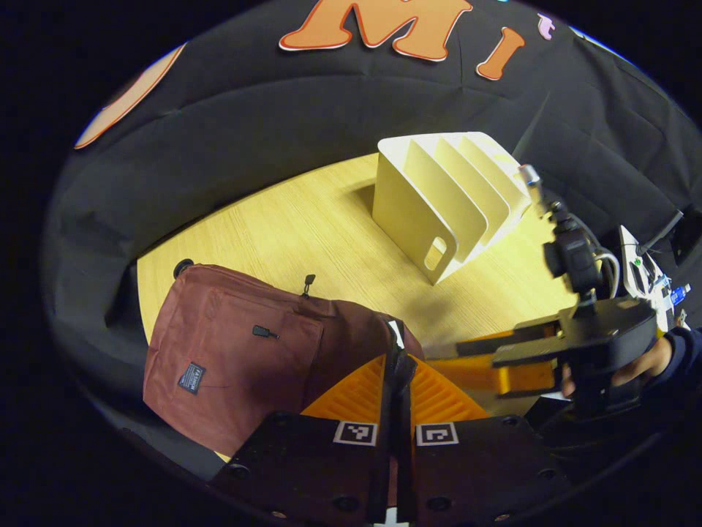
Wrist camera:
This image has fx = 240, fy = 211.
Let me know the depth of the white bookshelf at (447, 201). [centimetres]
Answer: around 39.0 cm
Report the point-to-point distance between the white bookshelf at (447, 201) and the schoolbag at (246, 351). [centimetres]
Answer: around 42.3 cm
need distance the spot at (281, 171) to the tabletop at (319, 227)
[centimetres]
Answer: around 19.3 cm
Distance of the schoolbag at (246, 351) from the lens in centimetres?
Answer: around 26.0 cm
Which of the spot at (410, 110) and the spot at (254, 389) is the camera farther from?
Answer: the spot at (410, 110)
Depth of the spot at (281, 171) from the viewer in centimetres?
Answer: around 50.3 cm
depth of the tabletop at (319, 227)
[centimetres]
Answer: around 47.9 cm
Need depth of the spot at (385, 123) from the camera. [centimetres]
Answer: around 49.3 cm
